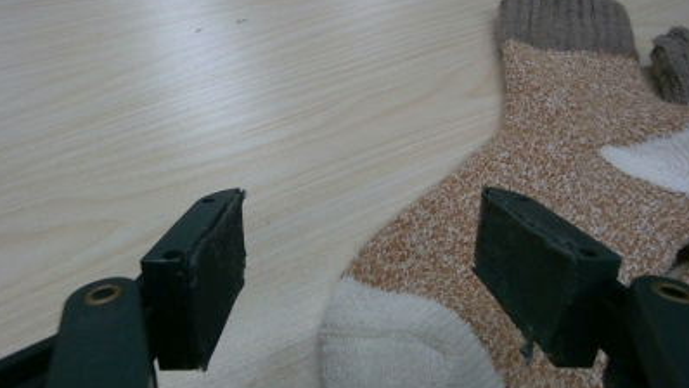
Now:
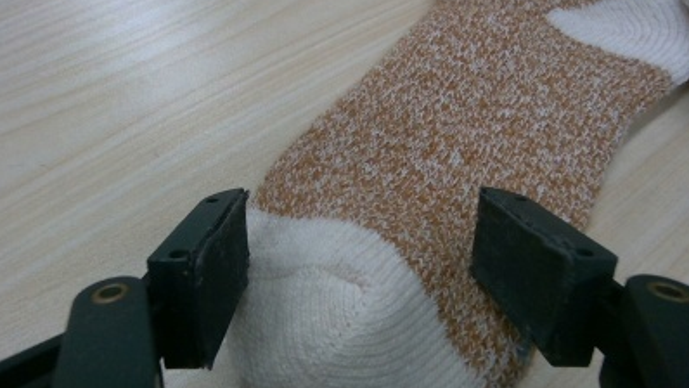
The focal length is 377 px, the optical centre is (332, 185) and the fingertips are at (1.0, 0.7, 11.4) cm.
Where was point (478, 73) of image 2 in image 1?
[540, 191]
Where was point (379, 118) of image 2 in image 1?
[455, 218]
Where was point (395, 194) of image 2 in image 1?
[467, 283]
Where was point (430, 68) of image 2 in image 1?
[498, 182]
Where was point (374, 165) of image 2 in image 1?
[450, 256]
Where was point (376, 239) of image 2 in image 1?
[455, 317]
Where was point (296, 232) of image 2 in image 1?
[387, 302]
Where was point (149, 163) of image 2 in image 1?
[261, 229]
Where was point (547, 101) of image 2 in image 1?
[600, 221]
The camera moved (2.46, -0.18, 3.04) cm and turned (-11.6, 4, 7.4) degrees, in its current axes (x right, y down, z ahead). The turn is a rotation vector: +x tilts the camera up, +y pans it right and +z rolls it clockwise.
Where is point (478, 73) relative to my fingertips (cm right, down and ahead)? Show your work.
Same point in image 1: (540, 191)
Lens distortion: small
Without the rotation = (540, 191) rotated by (11.6, -4, -7.4) degrees = (506, 90)
Shift in x = 506 − 478 = 28 px
Pixels from centre = 506 − 332 = 174 px
Depth = (focal length × move right − pixels from centre × move ahead) / shift = (377 × 2.46 − 174 × 3.04) / 28 = (927.42 − 528.96) / 28 = 398.46 / 28 = 14.2 cm
Right of the camera = (x − centre x) × depth / focal length = (478 − 332) × 14.2 / 377 = 5.5 cm
Down from the camera = (y − centre y) × depth / focal length = (73 − 185) × 14.2 / 377 = -4.2 cm
Offset = (right, down, depth) − fingertips = (5.5, -4.2, 14.2) − (1.0, 0.7, 11.4) = (4.5, -4.9, 2.8) cm
Between the fingers? no
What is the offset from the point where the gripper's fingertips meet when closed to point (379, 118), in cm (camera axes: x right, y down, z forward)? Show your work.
Same point in image 1: (455, 218)
Lens distortion: small
Without the rotation = (455, 218) rotated by (11.6, -4, -7.4) degrees = (425, 127)
Shift in x = 425 − 379 = 46 px
Pixels from centre = 425 − 332 = 93 px
Depth = (focal length × move right − pixels from centre × move ahead) / shift = (377 × 2.46 − 93 × 3.04) / 46 = (927.42 − 282.72) / 46 = 644.7 / 46 = 14.0 cm
Right of the camera = (x − centre x) × depth / focal length = (379 − 332) × 14.0 / 377 = 1.7 cm
Down from the camera = (y − centre y) × depth / focal length = (118 − 185) × 14.0 / 377 = -2.5 cm
Offset = (right, down, depth) − fingertips = (1.7, -2.5, 14.0) − (1.0, 0.7, 11.4) = (0.7, -3.2, 2.6) cm
Between the fingers? no
